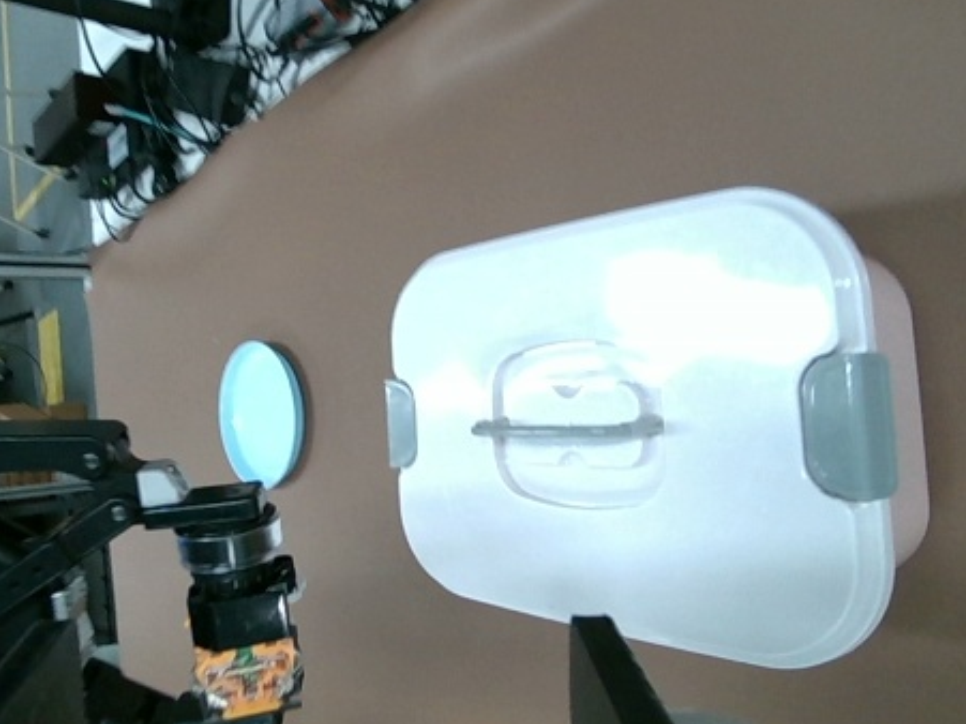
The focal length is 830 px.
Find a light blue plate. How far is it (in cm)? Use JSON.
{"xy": [258, 397], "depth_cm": 104.9}
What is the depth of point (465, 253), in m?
0.56
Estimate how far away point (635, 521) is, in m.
0.46
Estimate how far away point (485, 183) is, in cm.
75.1
